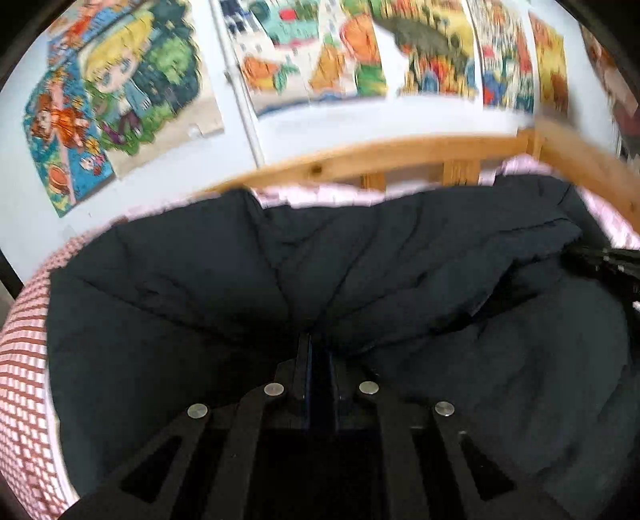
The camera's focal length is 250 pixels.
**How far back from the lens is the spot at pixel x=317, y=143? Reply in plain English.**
The spot at pixel x=317, y=143 appears at a camera distance of 16.9 inches.

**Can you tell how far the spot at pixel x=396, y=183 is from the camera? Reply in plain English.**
From the viewpoint of this photo, the spot at pixel x=396, y=183 is 18.5 inches away.

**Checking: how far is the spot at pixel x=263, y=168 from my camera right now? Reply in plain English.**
From where the picture was taken, the spot at pixel x=263, y=168 is about 16.1 inches away.

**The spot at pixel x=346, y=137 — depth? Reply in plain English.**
The z-distance from the camera to the spot at pixel x=346, y=137 is 16.8 inches.

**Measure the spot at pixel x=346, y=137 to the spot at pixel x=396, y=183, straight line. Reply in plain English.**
The Euclidean distance from the spot at pixel x=346, y=137 to the spot at pixel x=396, y=183 measures 5.5 inches.

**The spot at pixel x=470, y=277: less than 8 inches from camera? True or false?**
true

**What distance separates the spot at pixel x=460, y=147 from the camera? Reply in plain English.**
From the look of it, the spot at pixel x=460, y=147 is 15.9 inches from the camera.

